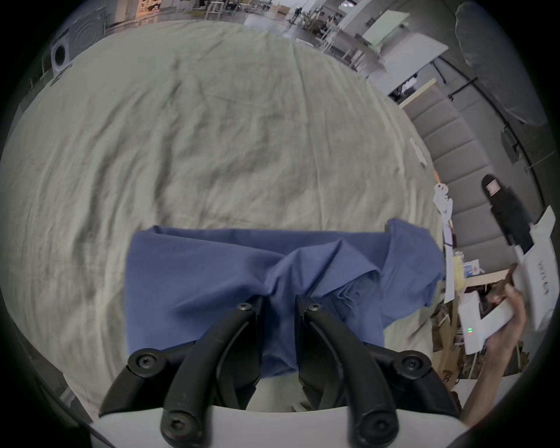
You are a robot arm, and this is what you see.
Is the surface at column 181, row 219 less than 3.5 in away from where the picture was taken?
no

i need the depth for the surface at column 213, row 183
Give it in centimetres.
14.5 cm

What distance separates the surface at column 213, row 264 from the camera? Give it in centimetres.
11.4 cm

